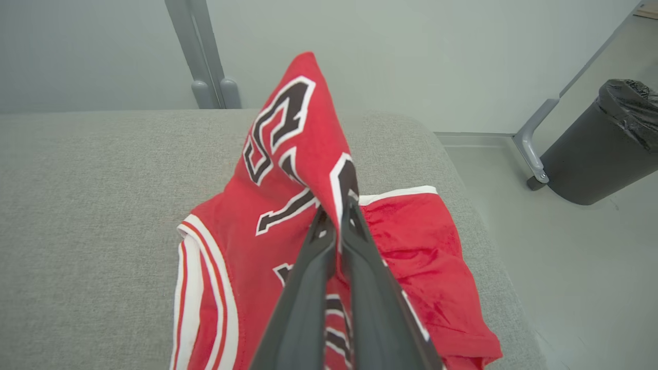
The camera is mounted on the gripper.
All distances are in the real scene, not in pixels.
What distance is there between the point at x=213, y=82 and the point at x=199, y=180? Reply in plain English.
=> The actual distance between the point at x=213, y=82 and the point at x=199, y=180 is close to 43.9 cm.
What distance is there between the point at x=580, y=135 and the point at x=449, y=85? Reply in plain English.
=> The actual distance between the point at x=580, y=135 and the point at x=449, y=85 is close to 46.5 cm.
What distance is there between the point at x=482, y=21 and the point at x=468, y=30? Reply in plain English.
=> The actual distance between the point at x=482, y=21 and the point at x=468, y=30 is close to 3.3 cm.
